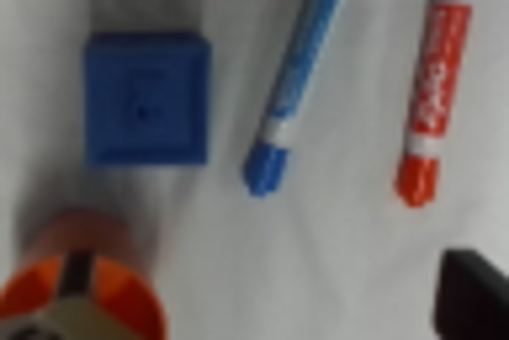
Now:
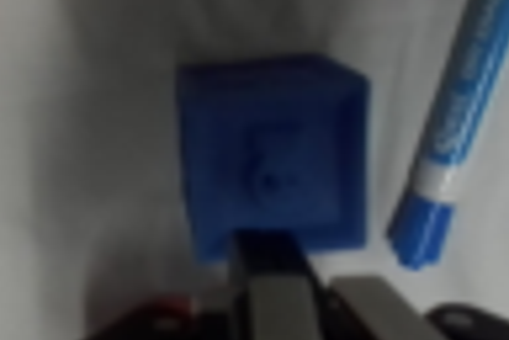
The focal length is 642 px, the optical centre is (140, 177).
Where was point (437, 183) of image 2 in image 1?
[275, 131]
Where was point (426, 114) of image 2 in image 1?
[272, 82]
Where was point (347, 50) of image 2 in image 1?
[215, 30]
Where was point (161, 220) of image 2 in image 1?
[74, 148]
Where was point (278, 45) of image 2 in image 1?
[165, 22]
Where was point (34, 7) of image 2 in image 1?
out of view
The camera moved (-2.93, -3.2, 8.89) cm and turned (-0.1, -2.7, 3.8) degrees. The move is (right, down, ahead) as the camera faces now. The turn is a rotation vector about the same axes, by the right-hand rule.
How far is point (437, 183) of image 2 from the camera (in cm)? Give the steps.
Same point in image 1: (275, 131)
Lens distortion: small
With the camera's turn undone = (275, 131) rotated by (0.1, 2.7, -3.8) degrees = (303, 119)
Shift in x = 303 - 437 = -134 px
Pixels from centre = 303 - 140 = 163 px
Depth = (focal length * move right - pixels from centre * move ahead) / shift = (642 * (-2.93) - 163 * 8.89) / (-134) = (-1881.06 - 1449.07) / (-134) = -3330.13 / (-134) = 24.9 cm
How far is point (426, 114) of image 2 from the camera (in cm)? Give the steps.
Same point in image 1: (272, 82)
Lens distortion: small
With the camera's turn undone = (272, 82) rotated by (0.1, 2.7, -3.8) degrees = (297, 70)
Shift in x = 297 - 426 = -129 px
Pixels from centre = 297 - 140 = 157 px
Depth = (focal length * move right - pixels from centre * move ahead) / shift = (642 * (-2.93) - 157 * 8.89) / (-129) = (-1881.06 - 1395.73) / (-129) = -3276.79 / (-129) = 25.4 cm
